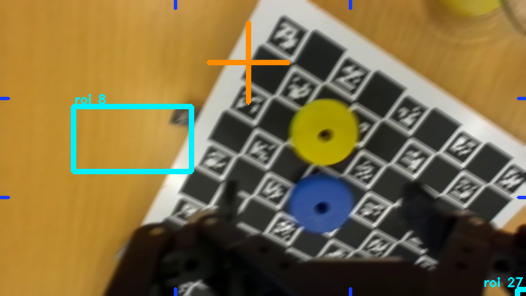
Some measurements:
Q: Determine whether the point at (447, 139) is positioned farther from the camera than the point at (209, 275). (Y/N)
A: Y
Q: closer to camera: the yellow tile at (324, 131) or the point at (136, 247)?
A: the point at (136, 247)
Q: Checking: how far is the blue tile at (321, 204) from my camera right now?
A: about 18.5cm
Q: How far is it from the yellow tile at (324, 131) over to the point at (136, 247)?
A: about 11.3cm
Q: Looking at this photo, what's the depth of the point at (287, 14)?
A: about 15.2cm
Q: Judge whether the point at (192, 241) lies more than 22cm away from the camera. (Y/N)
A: N
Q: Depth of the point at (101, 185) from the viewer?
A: about 21.2cm
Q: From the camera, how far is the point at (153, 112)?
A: about 19.3cm
